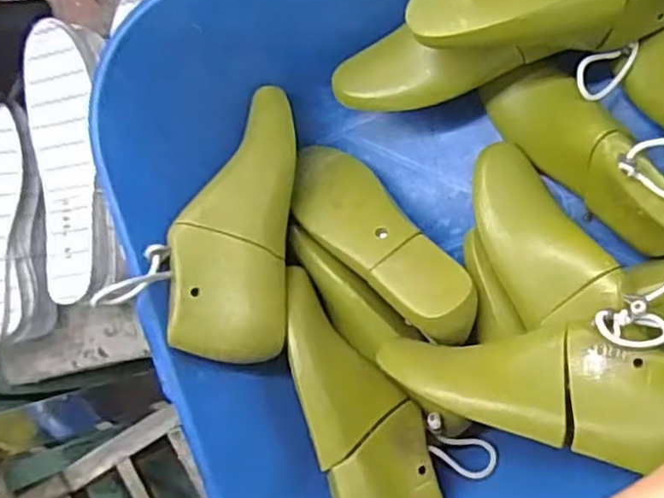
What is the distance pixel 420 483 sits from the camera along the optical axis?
1.865 feet

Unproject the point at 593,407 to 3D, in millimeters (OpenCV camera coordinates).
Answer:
(190, 116, 471)

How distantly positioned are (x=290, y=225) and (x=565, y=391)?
0.280 meters

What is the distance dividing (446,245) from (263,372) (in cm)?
20.3

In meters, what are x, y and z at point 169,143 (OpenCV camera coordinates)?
(-0.128, -0.089, 0.609)

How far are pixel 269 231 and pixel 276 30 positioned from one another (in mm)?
179

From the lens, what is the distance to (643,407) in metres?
0.463

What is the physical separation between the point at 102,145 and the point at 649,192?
428mm

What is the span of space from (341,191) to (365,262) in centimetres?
8.2

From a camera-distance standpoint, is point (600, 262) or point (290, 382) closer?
point (600, 262)

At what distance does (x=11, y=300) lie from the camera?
30.27 inches

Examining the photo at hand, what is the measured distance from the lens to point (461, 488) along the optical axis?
0.584 m

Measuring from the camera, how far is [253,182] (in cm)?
60.2

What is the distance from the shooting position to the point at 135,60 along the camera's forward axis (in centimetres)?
56.7

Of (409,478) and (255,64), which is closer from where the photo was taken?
(409,478)

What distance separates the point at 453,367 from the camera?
0.532 meters

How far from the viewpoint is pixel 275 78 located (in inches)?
25.44

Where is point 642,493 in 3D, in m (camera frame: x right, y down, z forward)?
(0.147, 0.117, 0.304)

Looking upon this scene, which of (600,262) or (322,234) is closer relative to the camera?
(600,262)

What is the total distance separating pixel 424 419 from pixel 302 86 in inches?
12.87

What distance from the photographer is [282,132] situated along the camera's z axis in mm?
613
